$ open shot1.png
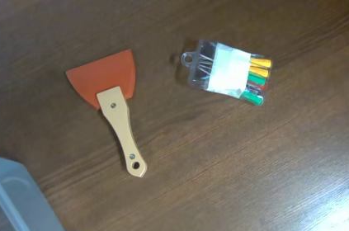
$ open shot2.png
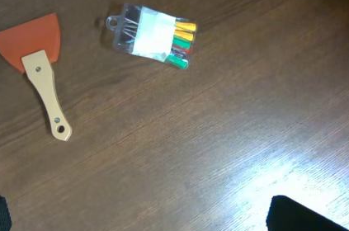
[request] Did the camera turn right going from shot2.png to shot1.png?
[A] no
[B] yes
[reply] A
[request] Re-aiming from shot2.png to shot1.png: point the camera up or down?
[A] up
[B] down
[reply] A
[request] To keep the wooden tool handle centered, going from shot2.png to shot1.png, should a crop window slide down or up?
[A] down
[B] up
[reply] A
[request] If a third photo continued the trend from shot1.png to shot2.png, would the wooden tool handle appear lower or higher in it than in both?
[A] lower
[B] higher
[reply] B
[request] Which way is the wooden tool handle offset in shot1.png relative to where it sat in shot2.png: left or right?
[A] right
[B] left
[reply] A
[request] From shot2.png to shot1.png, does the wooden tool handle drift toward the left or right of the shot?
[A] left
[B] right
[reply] B
